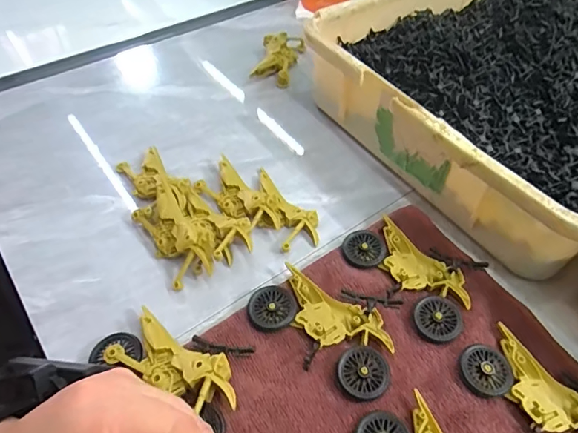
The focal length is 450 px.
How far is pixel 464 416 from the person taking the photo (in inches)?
12.17

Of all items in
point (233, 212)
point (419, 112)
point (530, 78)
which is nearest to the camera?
point (419, 112)

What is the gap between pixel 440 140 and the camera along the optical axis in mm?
369

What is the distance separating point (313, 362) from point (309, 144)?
0.808 feet

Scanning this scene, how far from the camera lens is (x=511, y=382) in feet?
1.048

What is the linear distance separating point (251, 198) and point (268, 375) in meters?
0.164

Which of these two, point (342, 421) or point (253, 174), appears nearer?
point (342, 421)

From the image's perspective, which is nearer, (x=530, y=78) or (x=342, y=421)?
(x=342, y=421)

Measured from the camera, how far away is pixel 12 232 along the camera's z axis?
0.409 meters

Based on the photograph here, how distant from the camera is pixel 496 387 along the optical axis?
1.038ft

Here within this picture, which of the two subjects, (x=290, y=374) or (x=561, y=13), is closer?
(x=290, y=374)

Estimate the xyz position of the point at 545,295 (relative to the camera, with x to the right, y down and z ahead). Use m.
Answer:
(0.225, 0.069, 0.390)

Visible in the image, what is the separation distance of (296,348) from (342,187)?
0.598ft

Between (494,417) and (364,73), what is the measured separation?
0.307 m

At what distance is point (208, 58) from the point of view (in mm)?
586

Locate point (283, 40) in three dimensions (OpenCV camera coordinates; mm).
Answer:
(-7, -234, 592)

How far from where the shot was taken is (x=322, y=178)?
0.465 metres

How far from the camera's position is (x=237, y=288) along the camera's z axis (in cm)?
37.9

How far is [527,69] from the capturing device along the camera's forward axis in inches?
19.75

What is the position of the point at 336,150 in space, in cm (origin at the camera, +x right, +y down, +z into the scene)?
(5.2, -7.3, 49.1)

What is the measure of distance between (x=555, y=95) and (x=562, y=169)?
105mm

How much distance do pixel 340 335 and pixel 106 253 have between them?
0.219 m

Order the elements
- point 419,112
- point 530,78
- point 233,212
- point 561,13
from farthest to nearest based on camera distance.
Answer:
point 561,13 → point 530,78 → point 233,212 → point 419,112
